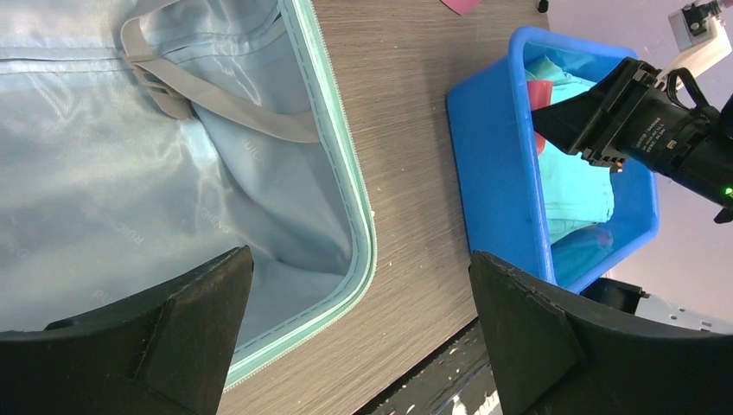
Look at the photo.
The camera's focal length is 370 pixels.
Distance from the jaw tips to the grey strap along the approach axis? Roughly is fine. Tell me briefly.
6 inches ahead.
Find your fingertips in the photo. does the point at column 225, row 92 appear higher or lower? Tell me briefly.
In the photo, the point at column 225, row 92 appears higher than the fingertips.
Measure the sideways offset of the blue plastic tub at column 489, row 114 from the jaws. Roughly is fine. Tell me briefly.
About 6 inches to the right, I think.
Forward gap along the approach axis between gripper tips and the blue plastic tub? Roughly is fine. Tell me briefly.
It's 11 inches.
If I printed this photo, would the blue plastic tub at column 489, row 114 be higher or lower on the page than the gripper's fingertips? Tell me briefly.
The blue plastic tub at column 489, row 114 is higher in the photo.
